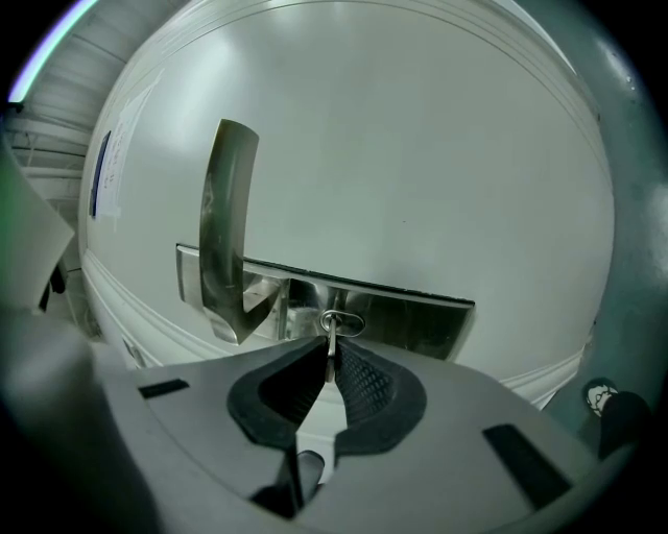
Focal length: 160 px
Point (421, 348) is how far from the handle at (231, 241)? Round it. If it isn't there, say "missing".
approx. 0.18 m
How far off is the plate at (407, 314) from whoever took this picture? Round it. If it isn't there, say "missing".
approx. 0.12 m
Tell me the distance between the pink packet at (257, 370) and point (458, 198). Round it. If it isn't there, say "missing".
missing
